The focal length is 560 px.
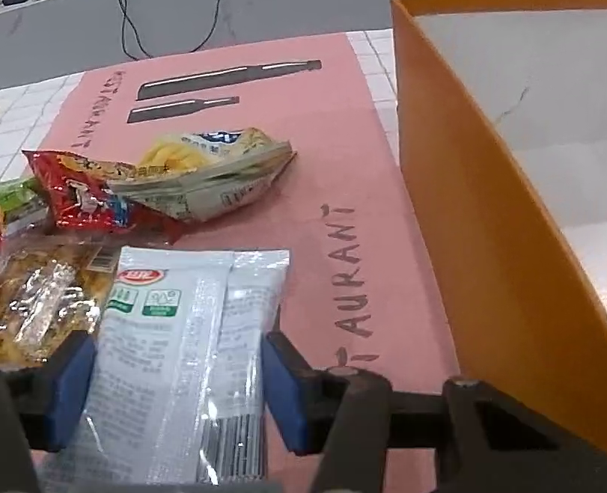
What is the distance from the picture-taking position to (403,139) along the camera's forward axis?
0.33m

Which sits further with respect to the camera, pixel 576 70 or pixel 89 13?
pixel 89 13

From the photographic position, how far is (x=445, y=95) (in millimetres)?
218

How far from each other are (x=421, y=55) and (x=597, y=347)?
174 mm

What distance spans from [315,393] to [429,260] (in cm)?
20.4

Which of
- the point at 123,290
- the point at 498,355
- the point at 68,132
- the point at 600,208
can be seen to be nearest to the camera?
the point at 123,290

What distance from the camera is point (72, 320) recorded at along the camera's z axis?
0.801 ft

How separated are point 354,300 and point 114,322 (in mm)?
157

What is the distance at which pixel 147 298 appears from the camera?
0.14m

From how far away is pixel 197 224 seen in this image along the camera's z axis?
330mm

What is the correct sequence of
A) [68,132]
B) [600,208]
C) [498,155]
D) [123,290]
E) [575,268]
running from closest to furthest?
1. [575,268]
2. [123,290]
3. [498,155]
4. [600,208]
5. [68,132]

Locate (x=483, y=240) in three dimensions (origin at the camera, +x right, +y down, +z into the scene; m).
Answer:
(0.066, -0.001, 0.197)

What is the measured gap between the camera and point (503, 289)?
0.18 metres

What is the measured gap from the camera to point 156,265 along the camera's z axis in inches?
5.97

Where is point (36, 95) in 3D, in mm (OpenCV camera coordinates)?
(-281, -162, 535)

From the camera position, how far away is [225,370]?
131 mm

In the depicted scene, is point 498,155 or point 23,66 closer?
point 498,155

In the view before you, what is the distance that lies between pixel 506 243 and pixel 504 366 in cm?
4.3

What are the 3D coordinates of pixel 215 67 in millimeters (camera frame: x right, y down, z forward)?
(-82, -173, 519)

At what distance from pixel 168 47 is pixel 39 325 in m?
1.42

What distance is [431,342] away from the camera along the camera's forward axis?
0.828 feet

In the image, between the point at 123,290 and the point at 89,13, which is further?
the point at 89,13

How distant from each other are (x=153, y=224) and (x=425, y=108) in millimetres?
159
